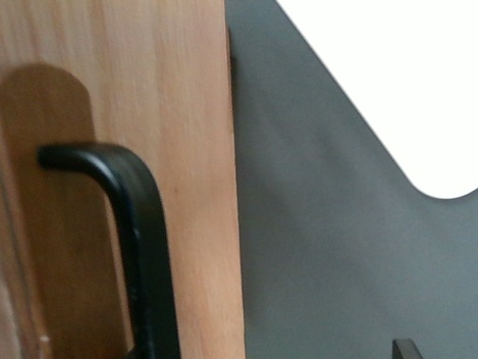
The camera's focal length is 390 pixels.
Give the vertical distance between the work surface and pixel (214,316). 20.3 centimeters
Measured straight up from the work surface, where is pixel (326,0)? 0.0 centimeters
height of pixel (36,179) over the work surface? 28.0 centimeters
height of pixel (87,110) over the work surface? 25.9 centimeters
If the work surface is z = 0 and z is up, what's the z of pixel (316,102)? 0.0 centimeters
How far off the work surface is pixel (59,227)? 27.6 centimeters
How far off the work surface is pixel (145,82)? 23.1 centimeters
